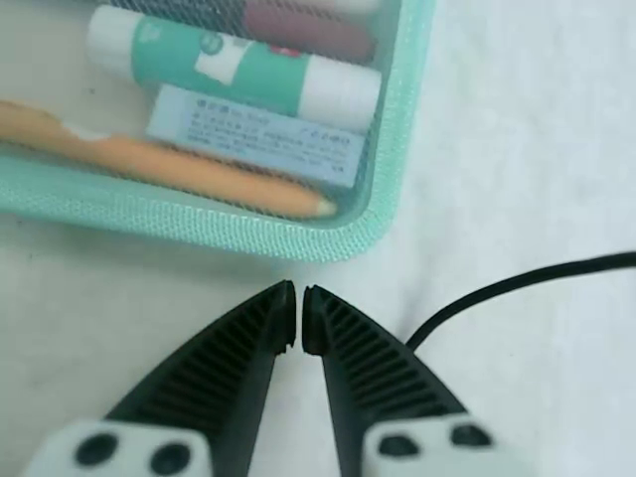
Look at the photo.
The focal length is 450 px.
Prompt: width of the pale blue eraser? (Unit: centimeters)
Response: 2.1 centimetres

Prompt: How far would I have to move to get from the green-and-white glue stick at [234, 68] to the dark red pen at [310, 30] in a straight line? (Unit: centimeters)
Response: 3.7 centimetres

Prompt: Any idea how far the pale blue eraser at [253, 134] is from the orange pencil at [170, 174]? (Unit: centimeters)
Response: 3.2 centimetres

